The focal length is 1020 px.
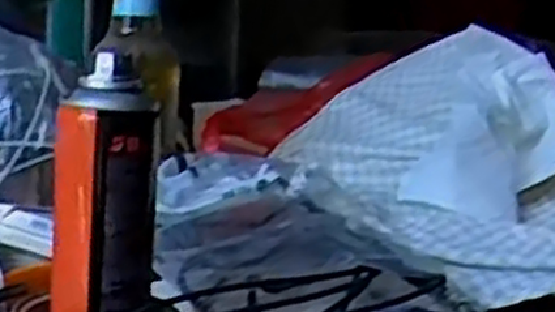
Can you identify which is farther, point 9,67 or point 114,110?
point 9,67

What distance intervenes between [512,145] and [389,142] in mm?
119

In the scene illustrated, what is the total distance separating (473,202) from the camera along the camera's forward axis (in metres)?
0.761

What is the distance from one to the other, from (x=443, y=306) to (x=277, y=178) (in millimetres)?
140

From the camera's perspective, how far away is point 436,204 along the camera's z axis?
779 millimetres

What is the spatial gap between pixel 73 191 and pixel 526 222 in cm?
37.5

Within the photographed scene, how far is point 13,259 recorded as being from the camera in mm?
697

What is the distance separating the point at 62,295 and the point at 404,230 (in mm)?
288

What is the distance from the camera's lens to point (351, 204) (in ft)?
2.369

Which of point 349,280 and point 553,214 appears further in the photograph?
point 553,214

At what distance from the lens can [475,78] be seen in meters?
0.767

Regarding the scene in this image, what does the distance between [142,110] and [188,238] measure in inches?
7.41

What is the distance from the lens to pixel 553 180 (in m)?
0.791

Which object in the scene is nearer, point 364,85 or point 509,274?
point 509,274

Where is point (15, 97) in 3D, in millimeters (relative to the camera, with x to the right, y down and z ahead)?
(-193, -44, 744)

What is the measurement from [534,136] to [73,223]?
0.403 m

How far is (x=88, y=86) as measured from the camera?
0.503 metres

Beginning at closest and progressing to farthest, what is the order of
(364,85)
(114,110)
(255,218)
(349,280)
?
(114,110)
(349,280)
(255,218)
(364,85)

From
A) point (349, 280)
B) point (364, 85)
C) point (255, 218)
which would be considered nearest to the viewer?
point (349, 280)

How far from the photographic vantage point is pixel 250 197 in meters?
0.687

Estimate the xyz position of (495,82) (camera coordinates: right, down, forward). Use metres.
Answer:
(0.161, -0.054, 0.778)

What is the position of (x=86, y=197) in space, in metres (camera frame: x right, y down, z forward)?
(-0.094, 0.021, 0.500)

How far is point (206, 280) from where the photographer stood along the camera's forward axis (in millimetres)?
619
